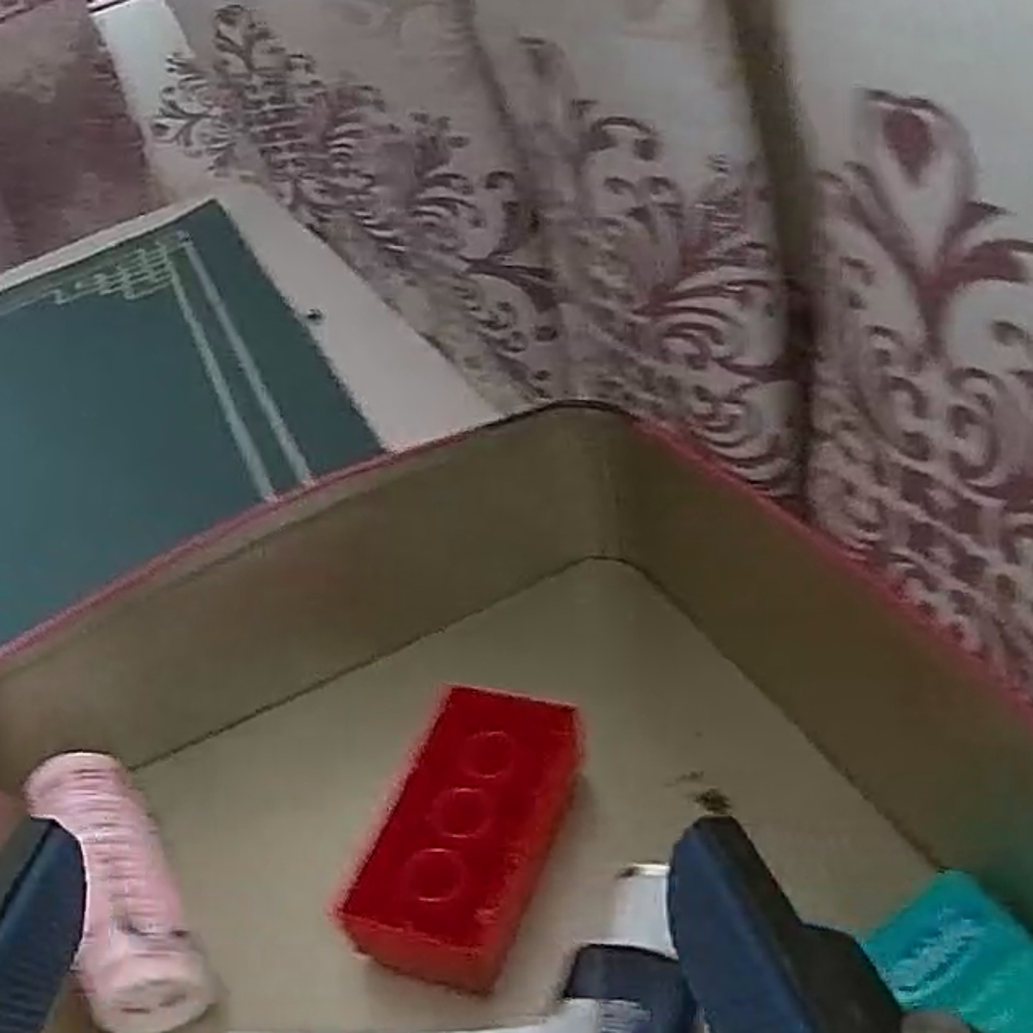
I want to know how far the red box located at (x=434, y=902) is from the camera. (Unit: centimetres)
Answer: ~18.9cm
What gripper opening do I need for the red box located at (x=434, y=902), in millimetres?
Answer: ~35mm
